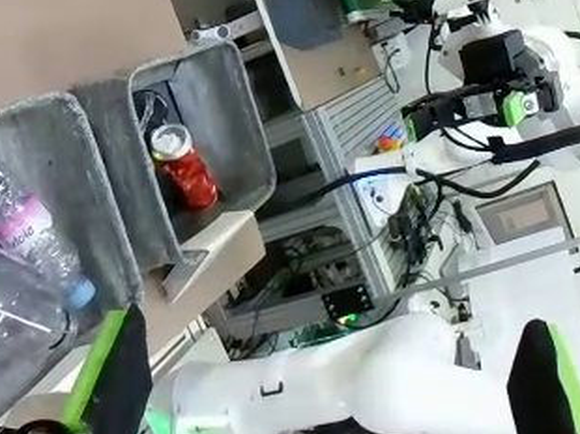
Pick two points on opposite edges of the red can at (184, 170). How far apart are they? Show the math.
Physical size ≈ 11.9 cm
Opposite edges: (161, 126), (204, 209)
Size in the image = √((204 − 161)² + (209 − 126)²) = 93 px
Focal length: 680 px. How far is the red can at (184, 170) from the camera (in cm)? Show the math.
Depth = focal length × physical size / size in the image = 680 × 11.9 / 93 = 87.0 cm
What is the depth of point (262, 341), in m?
2.21
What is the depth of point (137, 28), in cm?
92.1
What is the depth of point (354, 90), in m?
2.26
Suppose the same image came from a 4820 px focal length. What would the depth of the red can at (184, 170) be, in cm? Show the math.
Depth = focal length × physical size / size in the image = 4820 × 11.9 / 93 = 616.8 cm
